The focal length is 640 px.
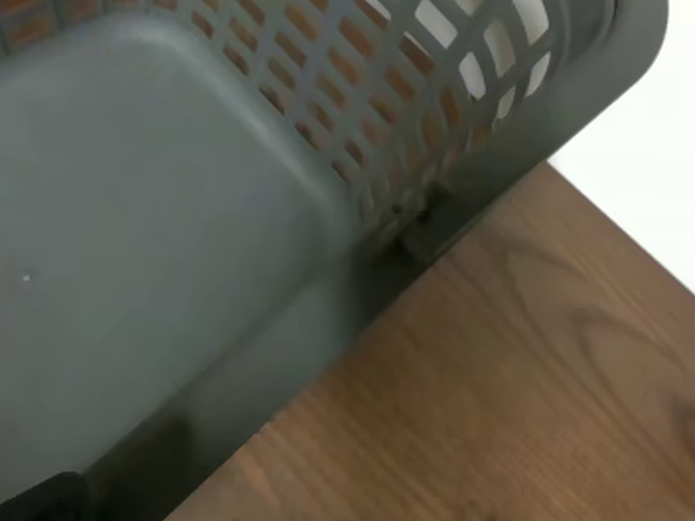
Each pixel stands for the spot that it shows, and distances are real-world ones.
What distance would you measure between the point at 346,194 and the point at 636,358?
0.891 feet

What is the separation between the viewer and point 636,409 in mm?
476

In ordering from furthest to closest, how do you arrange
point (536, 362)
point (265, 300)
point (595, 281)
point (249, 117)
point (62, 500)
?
point (595, 281) → point (536, 362) → point (249, 117) → point (265, 300) → point (62, 500)

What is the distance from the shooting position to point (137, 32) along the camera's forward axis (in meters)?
0.429

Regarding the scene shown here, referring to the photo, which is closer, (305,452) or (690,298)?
(305,452)

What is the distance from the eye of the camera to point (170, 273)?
0.384 m

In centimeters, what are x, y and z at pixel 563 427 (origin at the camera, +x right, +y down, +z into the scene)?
(15.9, 12.2, 45.4)

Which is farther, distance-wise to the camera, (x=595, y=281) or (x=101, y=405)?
(x=595, y=281)

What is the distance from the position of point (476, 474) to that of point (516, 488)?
0.102 feet

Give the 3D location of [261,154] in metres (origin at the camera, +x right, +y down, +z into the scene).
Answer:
(-0.055, -0.068, 0.426)

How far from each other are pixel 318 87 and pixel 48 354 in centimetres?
21.1

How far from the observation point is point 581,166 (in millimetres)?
528

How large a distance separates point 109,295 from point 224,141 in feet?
0.400

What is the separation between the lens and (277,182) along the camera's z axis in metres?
0.422

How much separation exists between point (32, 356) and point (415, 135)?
0.234 metres

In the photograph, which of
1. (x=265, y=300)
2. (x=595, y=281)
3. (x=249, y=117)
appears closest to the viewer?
(x=265, y=300)

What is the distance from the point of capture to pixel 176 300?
1.247 ft

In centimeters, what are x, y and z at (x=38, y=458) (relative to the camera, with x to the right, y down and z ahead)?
(-15.7, 10.1, 33.5)

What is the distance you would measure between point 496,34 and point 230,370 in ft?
0.688

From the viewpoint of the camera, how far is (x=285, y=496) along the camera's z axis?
390mm

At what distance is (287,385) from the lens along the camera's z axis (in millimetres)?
134

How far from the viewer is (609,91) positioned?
18.9 cm

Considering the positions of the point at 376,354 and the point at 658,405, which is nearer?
the point at 376,354
